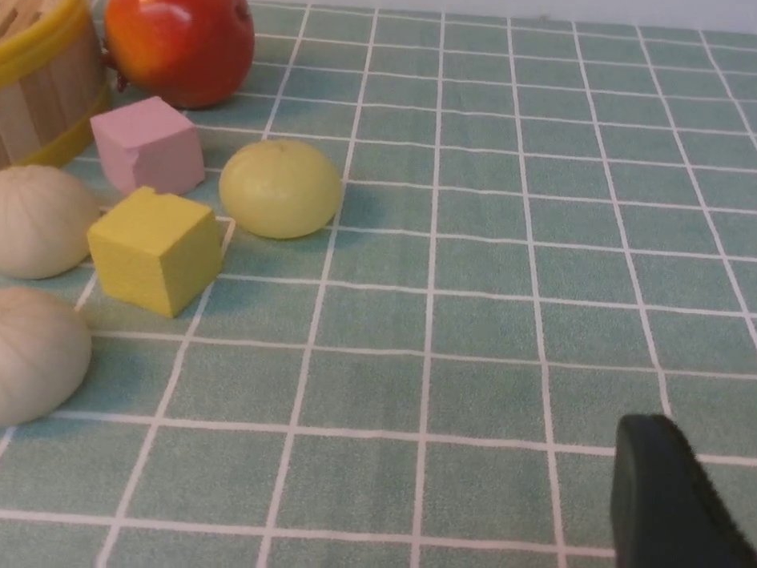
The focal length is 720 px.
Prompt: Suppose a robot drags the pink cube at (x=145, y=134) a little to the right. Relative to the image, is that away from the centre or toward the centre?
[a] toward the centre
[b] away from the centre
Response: a

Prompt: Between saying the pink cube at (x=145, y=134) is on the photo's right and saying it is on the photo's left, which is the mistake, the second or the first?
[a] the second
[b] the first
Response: b

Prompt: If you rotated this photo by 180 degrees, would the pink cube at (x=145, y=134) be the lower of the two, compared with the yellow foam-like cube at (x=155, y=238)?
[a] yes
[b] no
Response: a

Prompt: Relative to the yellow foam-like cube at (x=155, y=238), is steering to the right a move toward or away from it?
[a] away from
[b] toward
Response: a

